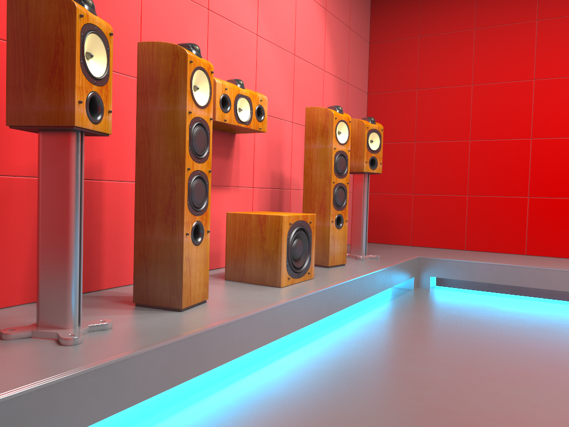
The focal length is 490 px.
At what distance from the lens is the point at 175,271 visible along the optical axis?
6.22ft

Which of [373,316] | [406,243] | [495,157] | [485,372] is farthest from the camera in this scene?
[406,243]

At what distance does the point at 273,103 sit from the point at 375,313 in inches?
62.2

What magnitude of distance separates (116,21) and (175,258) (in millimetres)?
1166

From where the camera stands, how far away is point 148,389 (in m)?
1.45

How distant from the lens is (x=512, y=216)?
430 centimetres

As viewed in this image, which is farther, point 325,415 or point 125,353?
point 325,415

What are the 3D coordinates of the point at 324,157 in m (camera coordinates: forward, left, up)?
(3.16, -0.26, 0.36)

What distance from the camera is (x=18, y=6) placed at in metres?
1.45

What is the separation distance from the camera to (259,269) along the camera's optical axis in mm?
2497

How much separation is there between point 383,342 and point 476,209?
2479 millimetres

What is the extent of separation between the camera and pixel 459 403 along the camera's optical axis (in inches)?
67.9

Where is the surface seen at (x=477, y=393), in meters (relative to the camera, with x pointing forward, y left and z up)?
(1.81, -0.71, -0.66)

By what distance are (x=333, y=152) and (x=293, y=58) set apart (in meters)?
0.96

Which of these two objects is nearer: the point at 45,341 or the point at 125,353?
the point at 125,353

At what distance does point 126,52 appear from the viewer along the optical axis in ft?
7.59

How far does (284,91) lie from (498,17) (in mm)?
2201

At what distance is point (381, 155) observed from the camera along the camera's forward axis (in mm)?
3695

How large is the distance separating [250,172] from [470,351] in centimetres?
170

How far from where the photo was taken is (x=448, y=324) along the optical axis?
9.22 feet

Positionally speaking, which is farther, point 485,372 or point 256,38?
point 256,38

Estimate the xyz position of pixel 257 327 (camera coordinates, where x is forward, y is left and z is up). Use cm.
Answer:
(194, 11, -45)

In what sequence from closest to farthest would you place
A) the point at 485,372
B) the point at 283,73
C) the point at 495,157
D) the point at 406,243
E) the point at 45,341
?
the point at 45,341 < the point at 485,372 < the point at 283,73 < the point at 495,157 < the point at 406,243
